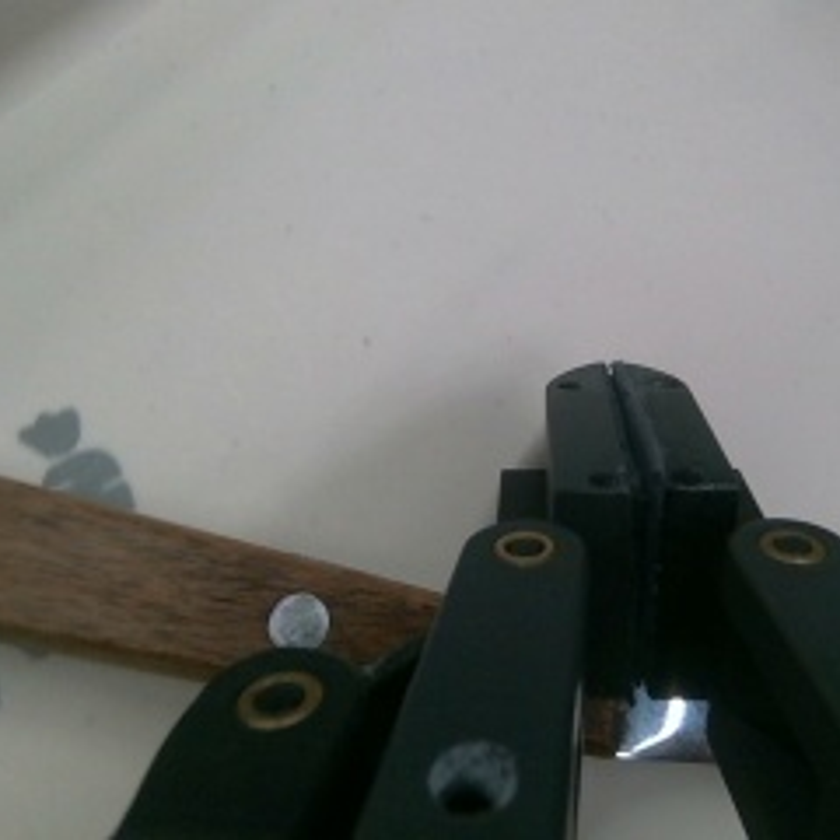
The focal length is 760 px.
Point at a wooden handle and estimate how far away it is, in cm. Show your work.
Position in the image: (1, 540)
Edges: (78, 651), (114, 512)
Span in the image = √((114 - 78)² + (651 - 512)²) = 144 px
Physical span ≈ 1.6 cm
Depth = focal length × physical span / span in the image = 760 × 1.6 / 144 = 8.4 cm
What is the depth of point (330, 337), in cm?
10.7
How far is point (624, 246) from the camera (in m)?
0.131
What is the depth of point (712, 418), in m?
0.126
